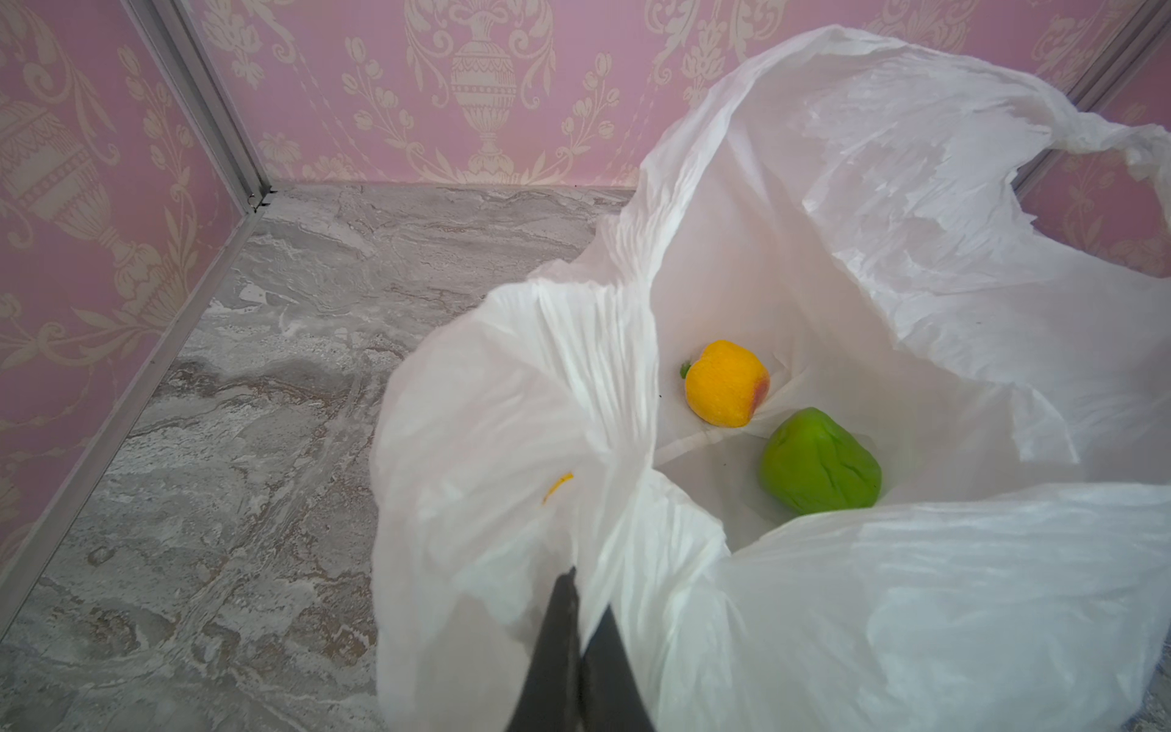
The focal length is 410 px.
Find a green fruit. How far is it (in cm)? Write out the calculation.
Pixel: (819, 471)
Opposite edges: (793, 509), (850, 433)
Span in pixels = √((850 − 793)² + (509 − 433)²) = 95 px
Real span ≈ 6.3 cm
Depth = focal length × real span / span in pixels = 410 × 6.3 / 95 = 27.2 cm
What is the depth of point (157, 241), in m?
0.434
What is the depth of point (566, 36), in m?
0.497
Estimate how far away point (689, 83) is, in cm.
54.9
